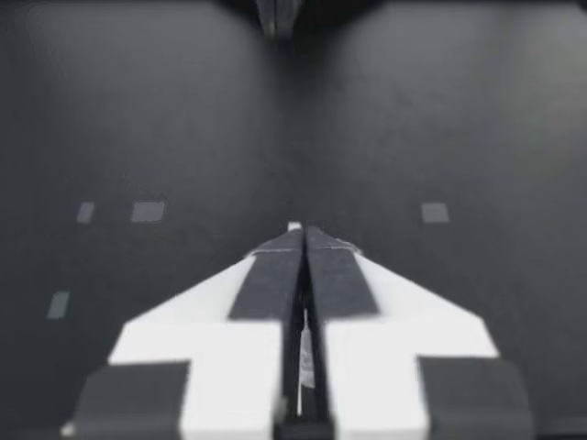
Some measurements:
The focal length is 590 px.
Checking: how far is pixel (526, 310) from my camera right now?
38.3 cm

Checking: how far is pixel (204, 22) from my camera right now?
59.2 cm

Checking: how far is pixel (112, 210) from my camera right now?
43.5 cm

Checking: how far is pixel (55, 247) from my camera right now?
41.3 cm

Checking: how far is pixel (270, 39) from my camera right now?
57.2 cm

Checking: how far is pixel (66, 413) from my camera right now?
33.9 cm

